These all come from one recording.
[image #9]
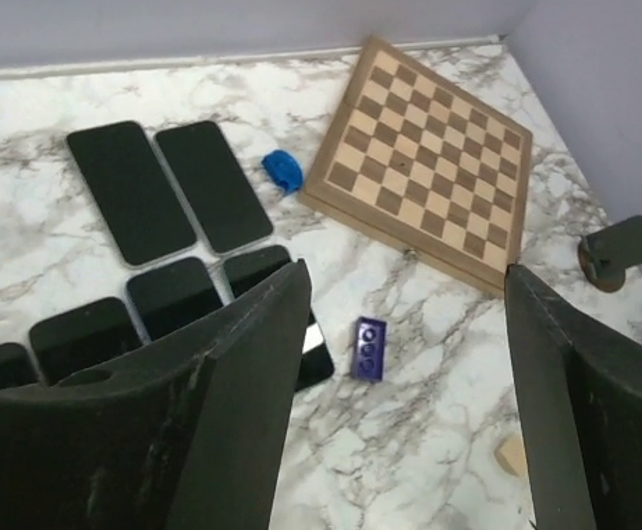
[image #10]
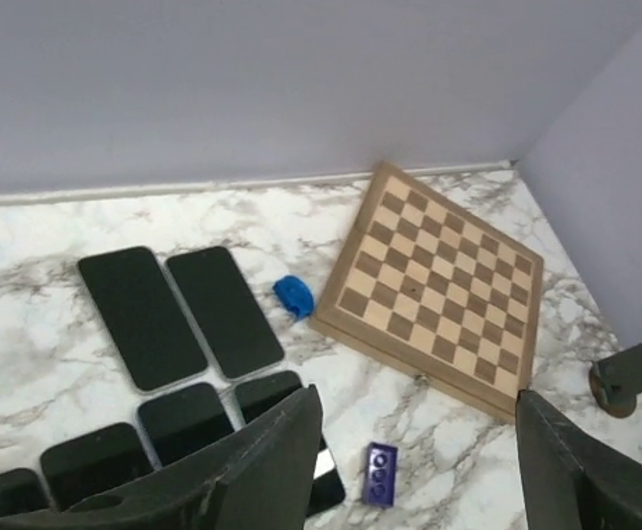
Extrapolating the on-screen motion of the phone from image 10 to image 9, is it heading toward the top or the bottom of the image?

the top

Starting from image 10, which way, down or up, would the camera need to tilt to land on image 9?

down

